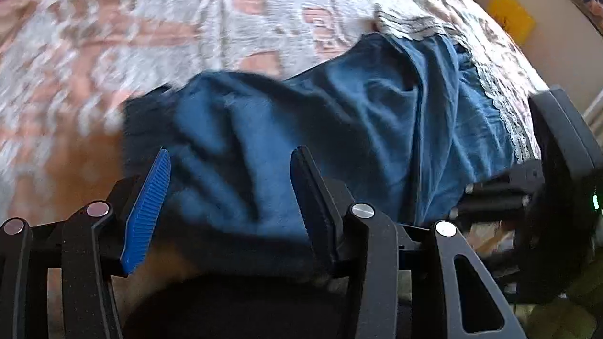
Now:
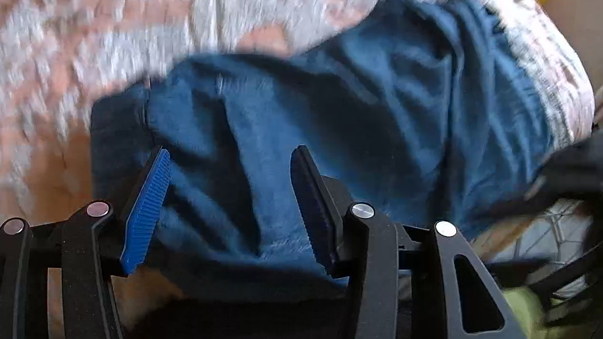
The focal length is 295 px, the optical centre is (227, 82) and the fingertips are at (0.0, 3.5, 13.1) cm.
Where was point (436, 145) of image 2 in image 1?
[403, 160]
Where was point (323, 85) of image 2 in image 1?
[310, 105]
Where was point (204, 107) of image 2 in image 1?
[215, 113]
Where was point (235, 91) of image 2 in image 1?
[242, 103]
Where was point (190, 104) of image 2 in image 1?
[205, 110]
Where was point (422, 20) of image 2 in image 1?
[398, 54]
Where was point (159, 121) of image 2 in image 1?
[182, 121]
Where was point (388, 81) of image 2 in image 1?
[363, 105]
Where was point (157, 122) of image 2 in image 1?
[180, 121]
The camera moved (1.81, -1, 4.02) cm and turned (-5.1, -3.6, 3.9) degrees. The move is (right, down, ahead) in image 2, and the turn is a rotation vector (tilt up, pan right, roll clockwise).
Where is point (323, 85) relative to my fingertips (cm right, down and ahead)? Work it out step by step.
Same point in image 1: (310, 105)
Lens distortion: small
Without the rotation = (310, 105) rotated by (5.1, 3.6, -3.9) degrees = (331, 72)
Shift in y = 72 − 85 = -13 px
Pixels from centre = 72 − 82 = -10 px
Depth = (focal length × move down − pixels from centre × move ahead) ÷ shift = (295 × (-1) − (-10) × 4.02) ÷ (-13) = (-295 − (-40.2)) ÷ (-13) = -254.8 ÷ (-13) = 19.6 cm
Right of the camera ≈ 6.6 cm
Down from the camera ≈ 0.2 cm
Offset = (right, down, depth) − fingertips = (6.6, 0.2, 19.6) − (0.0, 3.5, 13.1) = (6.6, -3.3, 6.5) cm
If I closed now, would that point be between the fingertips? no
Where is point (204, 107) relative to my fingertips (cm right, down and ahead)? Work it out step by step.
Same point in image 1: (215, 113)
Lens distortion: small
Without the rotation = (215, 113) rotated by (5.1, 3.6, -3.9) degrees = (235, 87)
Shift in x = 235 − 204 = 31 px
Pixels from centre = 235 − 227 = 8 px
Depth = (focal length × move right − pixels from centre × move ahead) ÷ shift = (295 × 1.81 − 8 × 4.02) ÷ 31 = (533.95 − 32.16) ÷ 31 = 501.79 ÷ 31 = 16.2 cm
Right of the camera = (x − centre x) × depth ÷ focal length = (204 − 227) × 16.2 ÷ 295 = -1.3 cm
Down from the camera = (y − centre y) × depth ÷ focal length = (107 − 82) × 16.2 ÷ 295 = 1.4 cm
Offset = (right, down, depth) − fingertips = (-1.3, 1.4, 16.2) − (0.0, 3.5, 13.1) = (-1.3, -2.1, 3.1) cm
If I closed now, would that point be between the fingertips? no
